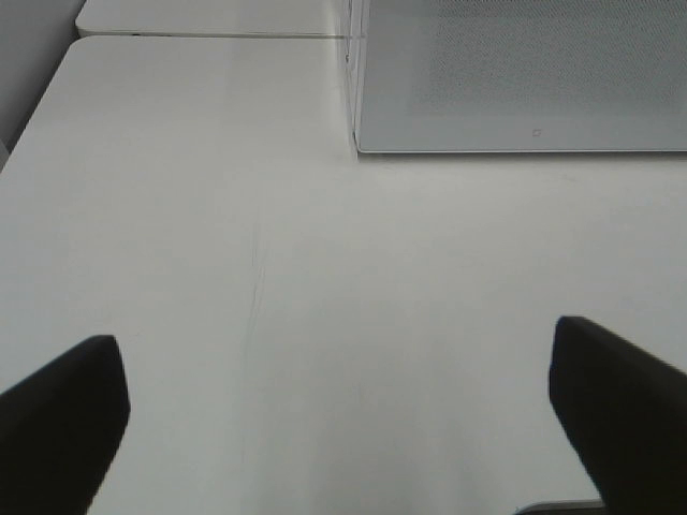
**If you measured from the camera, would point 408,90 or point 565,485 be closer? Format: JSON**
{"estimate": "point 565,485"}

**distance from camera to point 156,425, in millimetres? Format: JSON**
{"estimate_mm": 351}

**quick check: point 568,353 or point 350,298 closer to cam? Format: JSON**
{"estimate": "point 568,353"}

